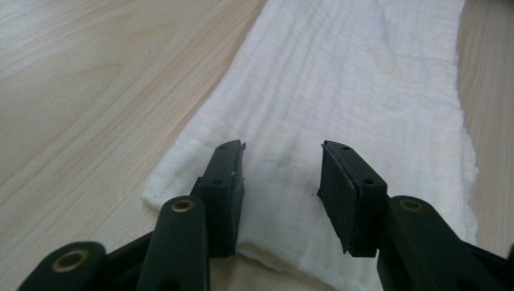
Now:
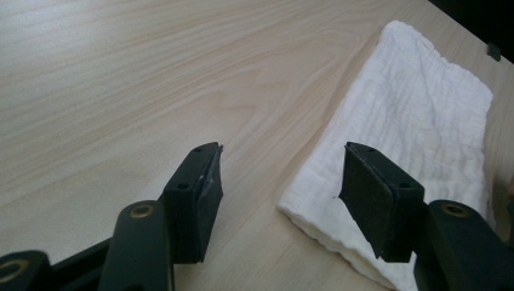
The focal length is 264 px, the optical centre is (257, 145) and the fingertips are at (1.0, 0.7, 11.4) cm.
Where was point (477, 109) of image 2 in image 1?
[446, 11]
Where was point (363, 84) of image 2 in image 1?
[278, 5]
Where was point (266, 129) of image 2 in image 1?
[138, 90]
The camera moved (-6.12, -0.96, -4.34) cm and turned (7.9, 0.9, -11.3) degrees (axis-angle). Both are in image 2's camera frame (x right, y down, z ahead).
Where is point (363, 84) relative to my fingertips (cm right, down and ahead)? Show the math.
In image 1: (278, 5)
Lens distortion: small
With the camera's turn undone = (278, 5) rotated by (-7.9, -0.9, 11.3) degrees = (295, 55)
Disparity in x = 295 - 363 = -68 px
Pixels from centre = 295 - 257 = 38 px
Depth = (focal length * move right - pixels from centre * move ahead) / disparity = (264 * (-6.12) - 38 * (-4.34)) / (-68) = (-1615.68 - (-164.92)) / (-68) = -1450.76 / (-68) = 21.3 cm
Right of the camera = (x - centre x) * depth / focal length = (363 - 257) * 21.3 / 264 = 8.6 cm
Down from the camera = (y - centre y) * depth / focal length = (84 - 145) * 21.3 / 264 = -4.9 cm
From the fingertips = (right, down, depth) - fingertips = (8.6, -4.9, 21.3) - (1.0, 0.7, 11.4) = (7.6, -5.6, 9.9) cm
Would the fingertips close on that exact spot? no
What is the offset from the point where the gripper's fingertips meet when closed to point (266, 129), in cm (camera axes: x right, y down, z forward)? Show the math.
In image 1: (138, 90)
Lens distortion: small
With the camera's turn undone = (138, 90) rotated by (-7.9, -0.9, 11.3) degrees = (145, 105)
Disparity in x = 145 - 266 = -121 px
Pixels from centre = 145 - 257 = -112 px
Depth = (focal length * move right - pixels from centre * move ahead) / disparity = (264 * (-6.12) - (-112) * (-4.34)) / (-121) = (-1615.68 - 486.08) / (-121) = -2101.76 / (-121) = 17.4 cm
Right of the camera = (x - centre x) * depth / focal length = (266 - 257) * 17.4 / 264 = 0.6 cm
Down from the camera = (y - centre y) * depth / focal length = (129 - 145) * 17.4 / 264 = -1.1 cm
From the fingertips = (right, down, depth) - fingertips = (0.6, -1.1, 17.4) - (1.0, 0.7, 11.4) = (-0.4, -1.8, 6.0) cm
Would the fingertips close on that exact spot? no
